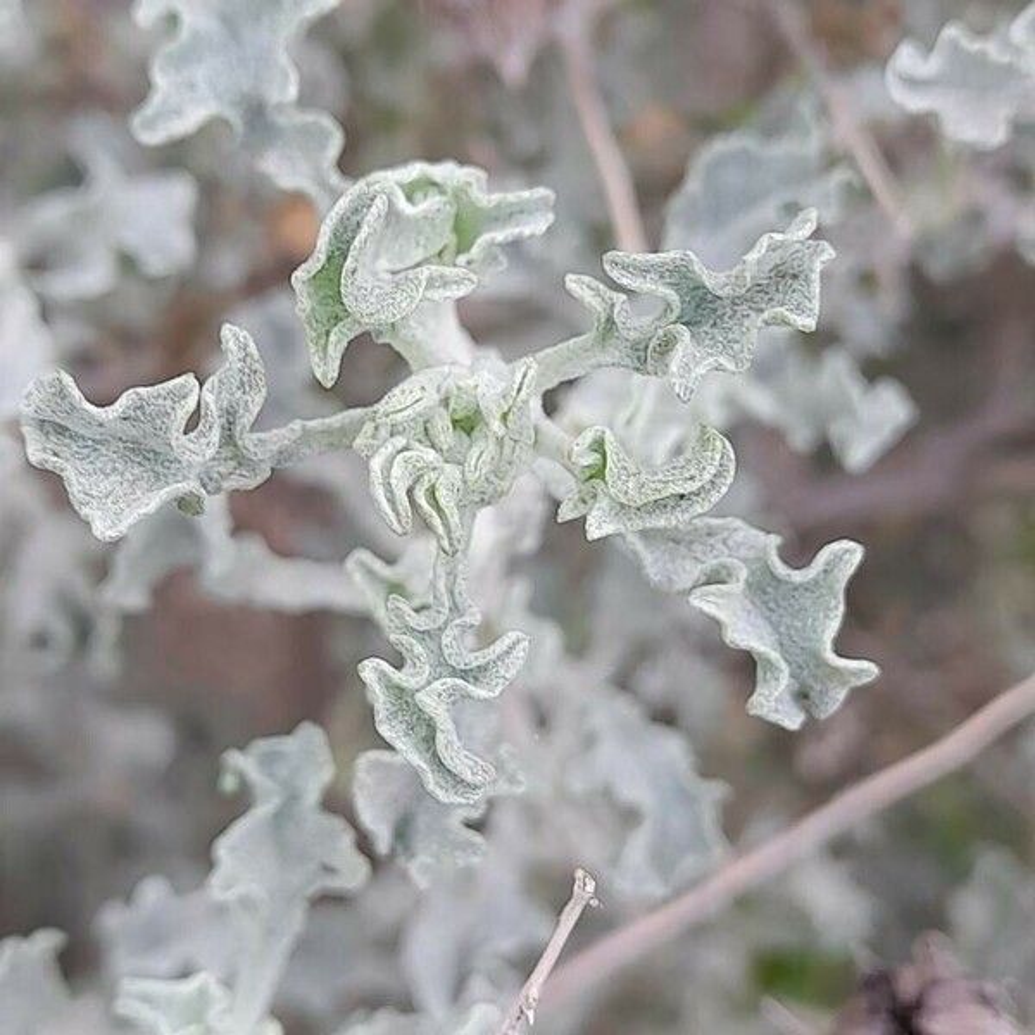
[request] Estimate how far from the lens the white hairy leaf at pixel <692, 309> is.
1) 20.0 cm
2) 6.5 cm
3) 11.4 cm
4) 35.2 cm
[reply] 1
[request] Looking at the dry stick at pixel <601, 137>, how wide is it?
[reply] 0.3 cm
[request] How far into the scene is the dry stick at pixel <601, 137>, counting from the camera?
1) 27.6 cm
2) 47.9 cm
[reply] 1
